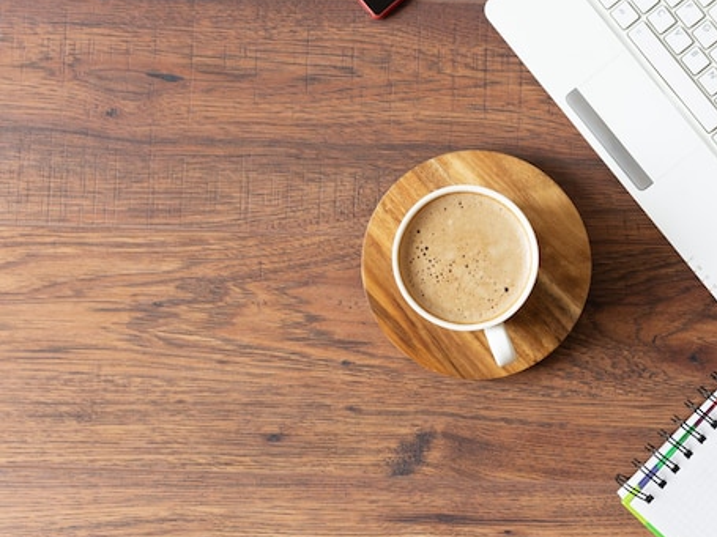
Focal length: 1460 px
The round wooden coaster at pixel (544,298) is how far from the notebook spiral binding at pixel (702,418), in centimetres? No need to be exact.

13 centimetres.

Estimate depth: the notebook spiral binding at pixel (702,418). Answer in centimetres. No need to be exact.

97 centimetres.

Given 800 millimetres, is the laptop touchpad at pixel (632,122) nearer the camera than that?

No.

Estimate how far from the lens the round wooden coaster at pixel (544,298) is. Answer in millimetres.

963 millimetres.

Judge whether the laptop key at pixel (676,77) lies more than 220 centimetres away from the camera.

No.

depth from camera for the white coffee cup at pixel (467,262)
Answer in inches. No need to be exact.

37 inches.

